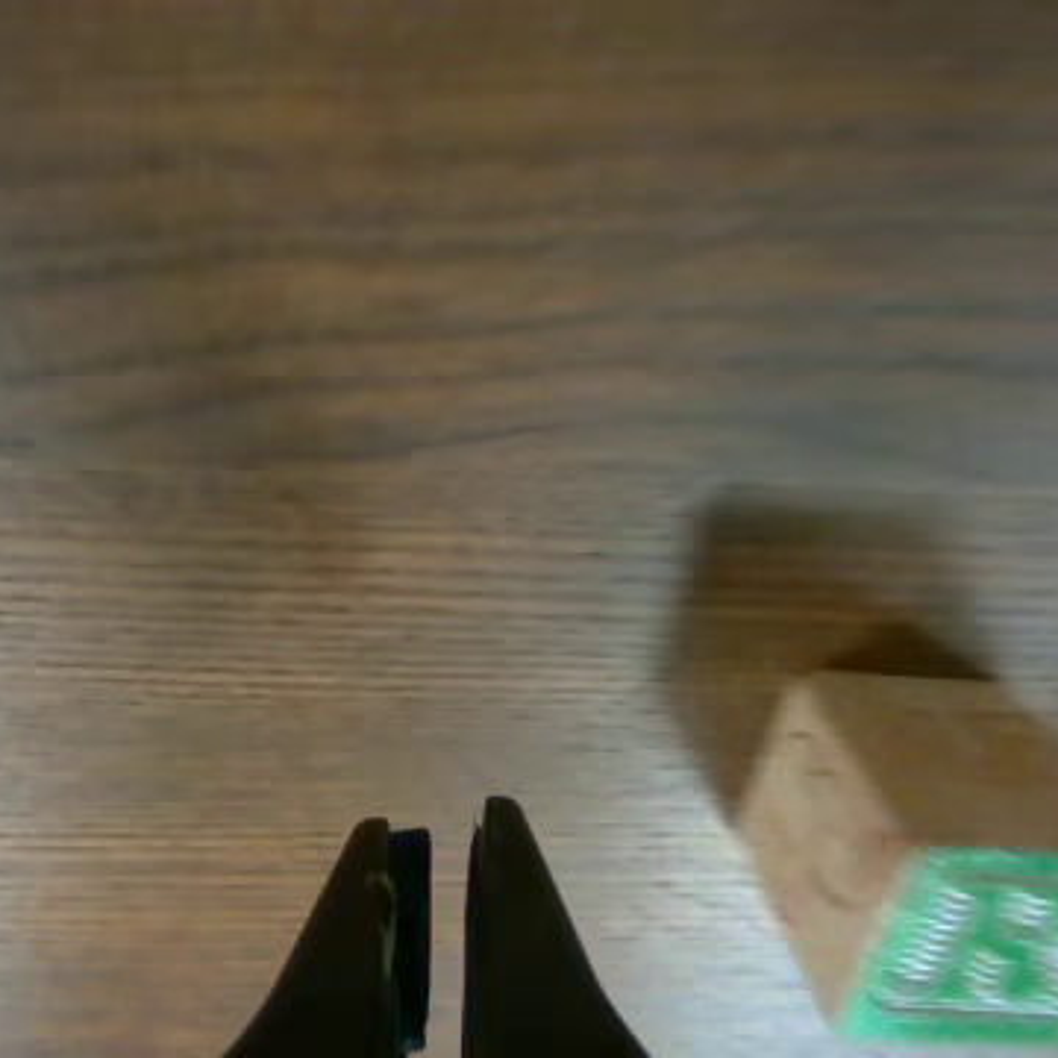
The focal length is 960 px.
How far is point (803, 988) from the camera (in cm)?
15.3
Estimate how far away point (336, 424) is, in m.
0.103
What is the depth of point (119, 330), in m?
0.097
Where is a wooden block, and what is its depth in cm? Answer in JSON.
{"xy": [977, 886], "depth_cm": 9.6}
